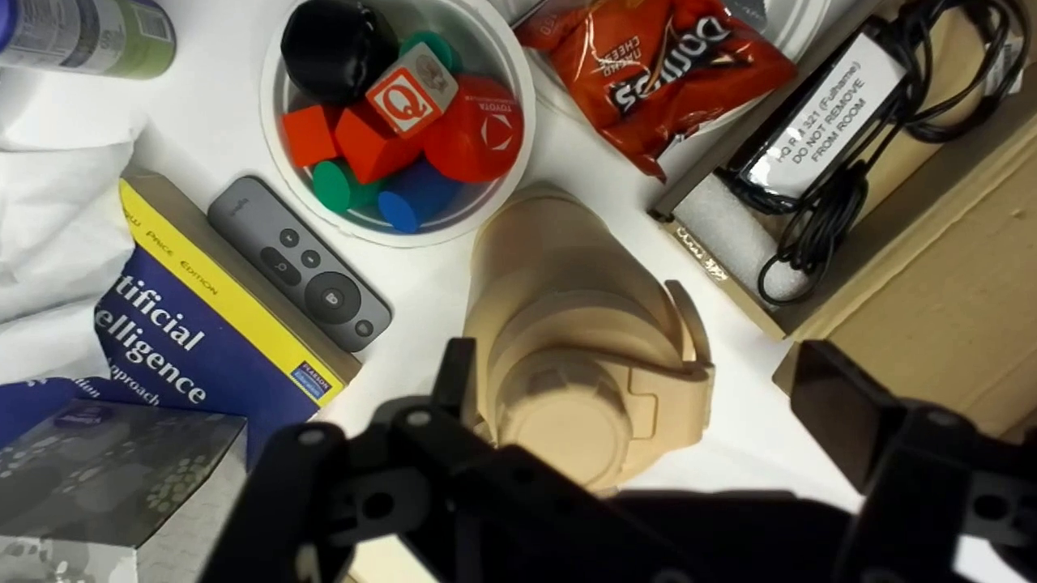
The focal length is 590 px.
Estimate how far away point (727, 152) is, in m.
0.379
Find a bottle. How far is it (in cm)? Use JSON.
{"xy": [99, 37], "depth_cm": 30.3}
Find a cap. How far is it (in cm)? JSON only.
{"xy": [473, 140], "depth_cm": 32.3}
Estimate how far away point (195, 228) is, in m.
0.380
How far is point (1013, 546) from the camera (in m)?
0.113
